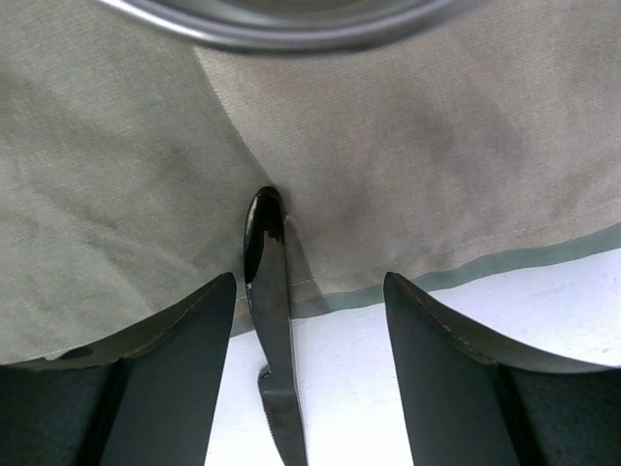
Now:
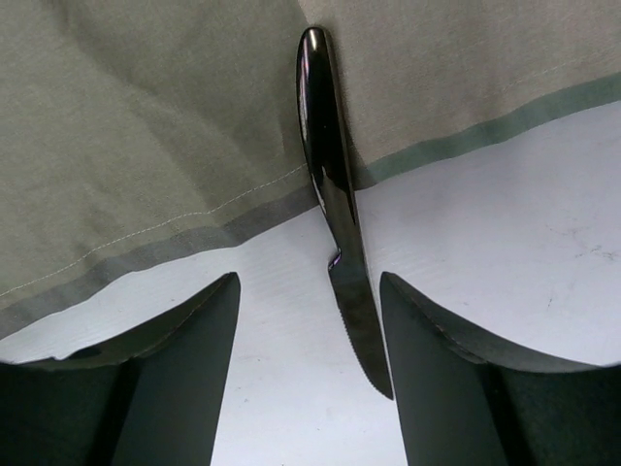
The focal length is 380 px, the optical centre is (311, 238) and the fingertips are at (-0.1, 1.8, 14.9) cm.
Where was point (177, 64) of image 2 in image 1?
[136, 203]
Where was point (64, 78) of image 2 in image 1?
[18, 210]
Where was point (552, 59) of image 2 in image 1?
[498, 228]
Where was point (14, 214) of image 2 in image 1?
out of view
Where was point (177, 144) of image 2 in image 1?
[135, 268]
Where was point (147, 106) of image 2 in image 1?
[105, 238]
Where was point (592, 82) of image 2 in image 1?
[530, 249]
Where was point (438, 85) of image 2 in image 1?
[398, 243]
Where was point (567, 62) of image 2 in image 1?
[510, 231]
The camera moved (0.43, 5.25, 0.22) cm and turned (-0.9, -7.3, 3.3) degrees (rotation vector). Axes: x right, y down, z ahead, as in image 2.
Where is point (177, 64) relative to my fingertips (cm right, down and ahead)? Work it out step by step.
Same point in image 1: (136, 203)
Lens distortion: small
With the camera's turn undone = (136, 203) rotated by (0.9, 7.3, -3.3) degrees = (190, 207)
Parallax in y = 207 - 64 = 143 px
Pixels from centre = 207 - 238 = -31 px
Depth = (focal length · move down - pixels from centre · move ahead) / parallax = (380 · 5.25 - (-31) · 0.22) / 143 = (1995 - (-6.82)) / 143 = 2001.82 / 143 = 14.0 cm
Right of the camera = (x - centre x) · depth / focal length = (177 - 311) · 14.0 / 380 = -4.9 cm
Down from the camera = (y - centre y) · depth / focal length = (64 - 238) · 14.0 / 380 = -6.4 cm
Offset = (right, down, depth) - fingertips = (-4.9, -6.4, 14.0) - (-0.1, 1.8, 14.9) = (-4.8, -8.2, -0.9) cm
Would closing now pinch that exact spot? no
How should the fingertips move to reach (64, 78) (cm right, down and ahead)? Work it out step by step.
Same point in image 1: (18, 210)
Lens distortion: small
With the camera's turn undone = (18, 210) rotated by (0.9, 7.3, -3.3) degrees = (87, 221)
Parallax in y = 221 - 78 = 143 px
Pixels from centre = 221 - 238 = -17 px
Depth = (focal length · move down - pixels from centre · move ahead) / parallax = (380 · 5.25 - (-17) · 0.22) / 143 = (1995 - (-3.74)) / 143 = 1998.74 / 143 = 14.0 cm
Right of the camera = (x - centre x) · depth / focal length = (64 - 311) · 14.0 / 380 = -9.1 cm
Down from the camera = (y - centre y) · depth / focal length = (78 - 238) · 14.0 / 380 = -5.9 cm
Offset = (right, down, depth) - fingertips = (-9.1, -5.9, 14.0) - (-0.1, 1.8, 14.9) = (-9.0, -7.7, -0.9) cm
Would closing now pinch that exact spot? no
